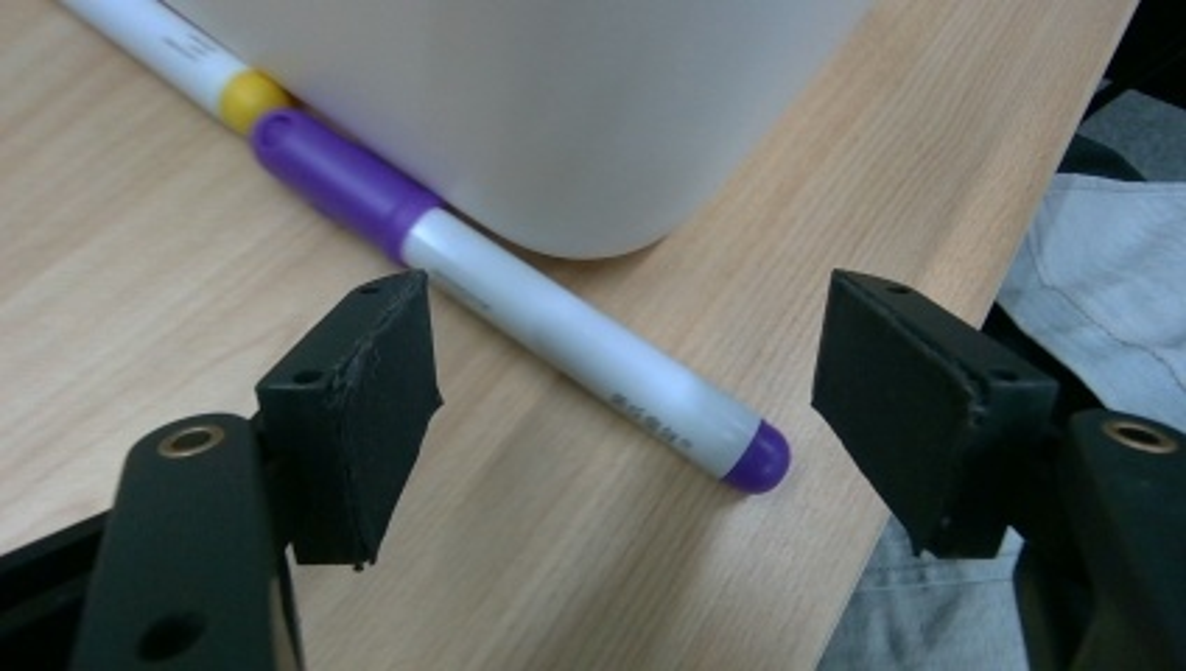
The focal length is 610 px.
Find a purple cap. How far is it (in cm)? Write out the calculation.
Pixel: (367, 197)
Opposite edges: (321, 207), (360, 149)
Size in the image = √((360 - 321)² + (207 - 149)²) = 70 px
Real size ≈ 1.5 cm
Depth = focal length × real size / size in the image = 610 × 1.5 / 70 = 13.1 cm
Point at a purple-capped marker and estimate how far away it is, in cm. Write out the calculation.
Pixel: (334, 174)
Opposite edges: (258, 121), (781, 476)
Size in the image = √((781 - 258)² + (476 - 121)²) = 632 px
Real size ≈ 13.4 cm
Depth = focal length × real size / size in the image = 610 × 13.4 / 632 = 12.9 cm
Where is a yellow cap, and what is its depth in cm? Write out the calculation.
Pixel: (253, 93)
Opposite edges: (221, 117), (273, 84)
Size in the image = √((273 - 221)² + (117 - 84)²) = 62 px
Real size ≈ 1.4 cm
Depth = focal length × real size / size in the image = 610 × 1.4 / 62 = 13.8 cm
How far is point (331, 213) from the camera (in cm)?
13.4
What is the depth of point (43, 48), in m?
0.152
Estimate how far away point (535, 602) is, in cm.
11.5
